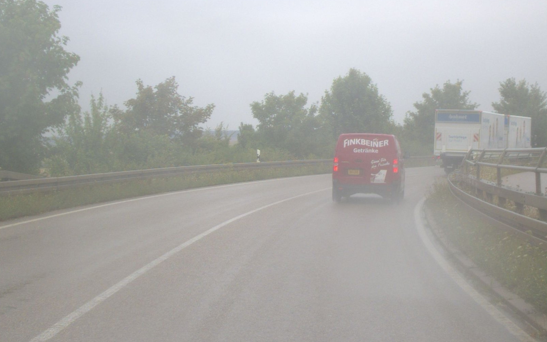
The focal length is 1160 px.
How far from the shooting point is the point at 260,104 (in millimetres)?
69366

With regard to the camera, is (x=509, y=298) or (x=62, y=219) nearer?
(x=509, y=298)

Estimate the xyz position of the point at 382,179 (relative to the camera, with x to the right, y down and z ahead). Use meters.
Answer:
(2.88, 0.24, 30.85)

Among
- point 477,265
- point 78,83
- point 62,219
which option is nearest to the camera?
point 477,265

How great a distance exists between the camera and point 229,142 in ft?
215

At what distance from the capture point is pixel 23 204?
23.0 meters

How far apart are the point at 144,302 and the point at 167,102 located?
39.1m

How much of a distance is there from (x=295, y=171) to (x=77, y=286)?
4136cm

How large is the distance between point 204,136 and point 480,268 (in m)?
38.2

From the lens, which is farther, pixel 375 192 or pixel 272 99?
pixel 272 99

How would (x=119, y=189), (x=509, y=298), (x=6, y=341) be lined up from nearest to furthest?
(x=6, y=341) → (x=509, y=298) → (x=119, y=189)

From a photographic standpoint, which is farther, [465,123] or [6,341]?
[465,123]

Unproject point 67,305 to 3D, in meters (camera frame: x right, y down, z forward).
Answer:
(-1.95, 1.27, 11.04)

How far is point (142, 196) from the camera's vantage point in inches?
1255

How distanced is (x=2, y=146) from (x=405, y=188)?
1091cm

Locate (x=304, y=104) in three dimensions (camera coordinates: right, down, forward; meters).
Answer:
(1.80, -3.87, 68.44)

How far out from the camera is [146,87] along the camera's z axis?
169 feet

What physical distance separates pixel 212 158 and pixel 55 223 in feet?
102

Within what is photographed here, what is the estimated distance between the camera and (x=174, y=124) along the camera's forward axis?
50121 mm

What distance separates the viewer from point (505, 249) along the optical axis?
15320 millimetres

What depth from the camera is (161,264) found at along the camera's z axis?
1488 cm

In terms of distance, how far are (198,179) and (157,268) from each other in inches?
984

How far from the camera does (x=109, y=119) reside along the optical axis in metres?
45.7
